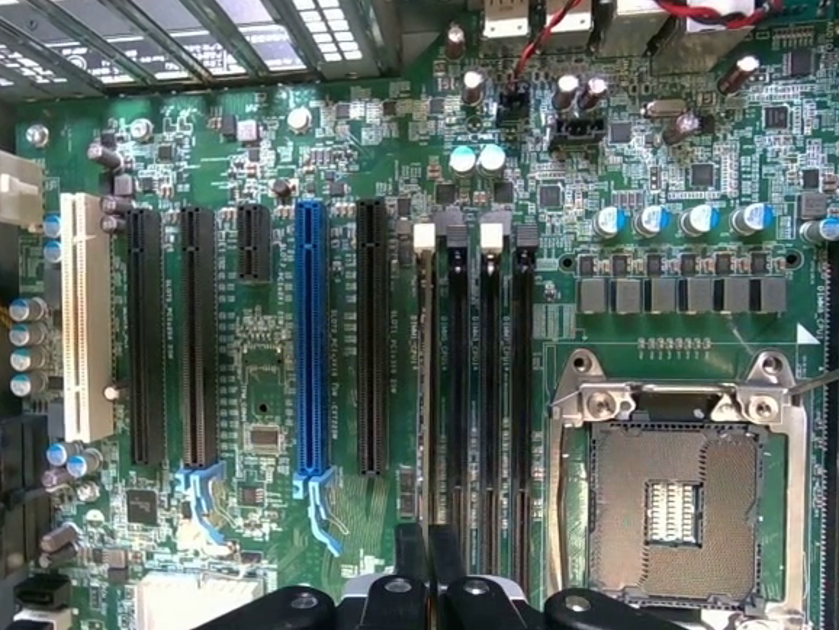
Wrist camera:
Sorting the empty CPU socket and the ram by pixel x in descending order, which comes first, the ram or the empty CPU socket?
the empty CPU socket

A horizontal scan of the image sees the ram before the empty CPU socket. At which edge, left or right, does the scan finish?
right

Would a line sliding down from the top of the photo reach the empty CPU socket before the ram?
no

